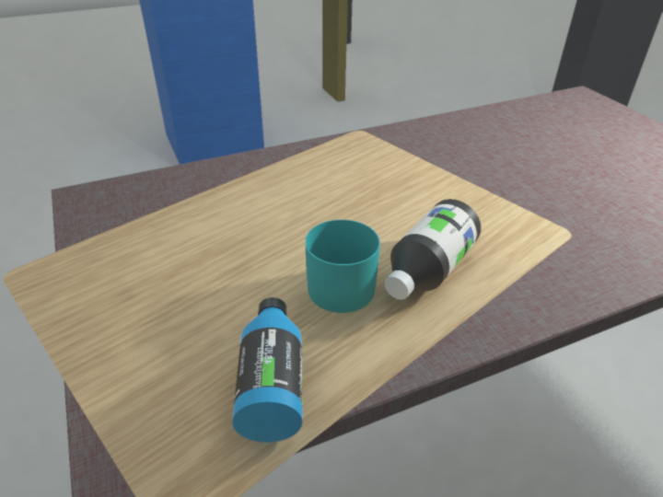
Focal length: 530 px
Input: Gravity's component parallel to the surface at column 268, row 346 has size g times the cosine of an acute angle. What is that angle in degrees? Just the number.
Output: 89
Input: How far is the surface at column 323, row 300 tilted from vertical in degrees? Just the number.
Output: 3
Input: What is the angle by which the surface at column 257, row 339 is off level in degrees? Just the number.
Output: 20
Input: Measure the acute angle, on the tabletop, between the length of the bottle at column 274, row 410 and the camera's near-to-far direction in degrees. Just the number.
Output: 4
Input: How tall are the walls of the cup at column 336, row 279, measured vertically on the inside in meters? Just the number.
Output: 0.066
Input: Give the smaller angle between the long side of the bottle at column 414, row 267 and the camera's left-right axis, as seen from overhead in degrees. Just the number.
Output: 55
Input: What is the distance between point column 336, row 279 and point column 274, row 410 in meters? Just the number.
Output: 0.169
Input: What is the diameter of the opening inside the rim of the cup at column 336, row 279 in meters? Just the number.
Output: 0.080
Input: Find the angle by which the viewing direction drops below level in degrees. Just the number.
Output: 38
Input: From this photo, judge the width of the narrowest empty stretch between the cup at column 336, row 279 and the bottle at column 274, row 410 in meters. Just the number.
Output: 0.044
